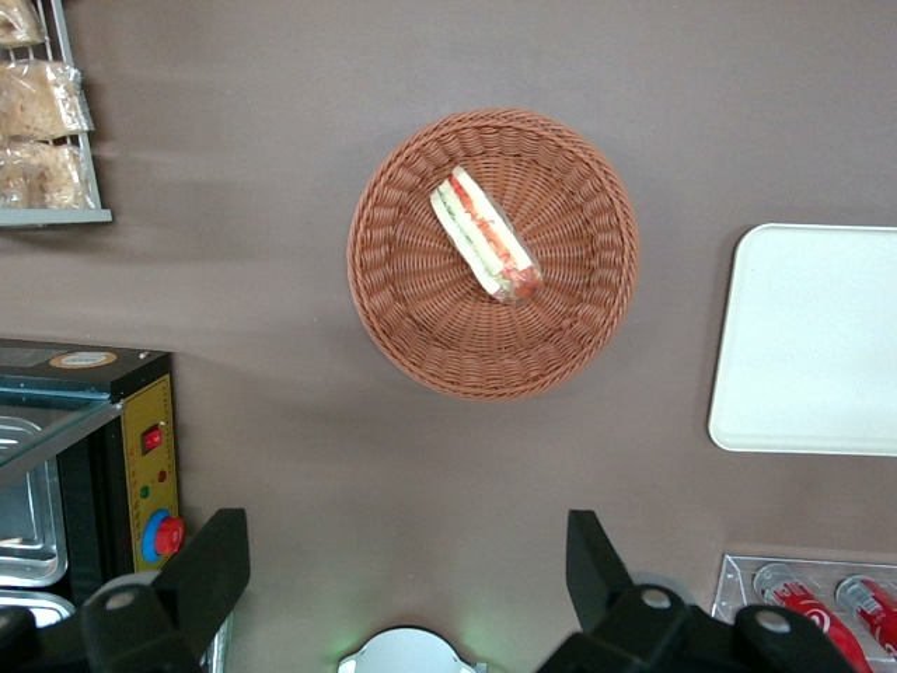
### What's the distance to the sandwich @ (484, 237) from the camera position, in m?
0.497 meters

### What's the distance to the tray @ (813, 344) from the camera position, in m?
0.618 meters

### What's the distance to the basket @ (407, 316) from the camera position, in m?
0.610 meters

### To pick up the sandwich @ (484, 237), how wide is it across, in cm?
5.3 centimeters

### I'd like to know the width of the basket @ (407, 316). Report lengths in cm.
29.3 centimeters

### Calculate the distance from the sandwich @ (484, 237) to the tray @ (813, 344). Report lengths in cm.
41.4 centimeters

